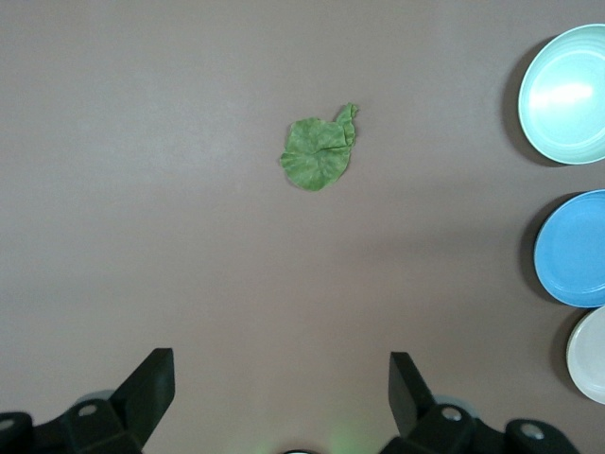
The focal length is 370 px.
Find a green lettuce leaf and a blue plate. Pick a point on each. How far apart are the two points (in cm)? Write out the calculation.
Green lettuce leaf: pixel (314, 161), depth ≈ 57.7 cm
Blue plate: pixel (570, 245), depth ≈ 60.2 cm
Difference in the image plane ≈ 44.6 cm
Depth difference = 60.2 − 57.7 = 2.5 cm
Distance = √(difference in the image plane² + depth difference²) = √(44.6² + 2.5²) = 44.7 cm
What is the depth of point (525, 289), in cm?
62.6
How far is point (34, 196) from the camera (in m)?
0.599
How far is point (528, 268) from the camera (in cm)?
61.8
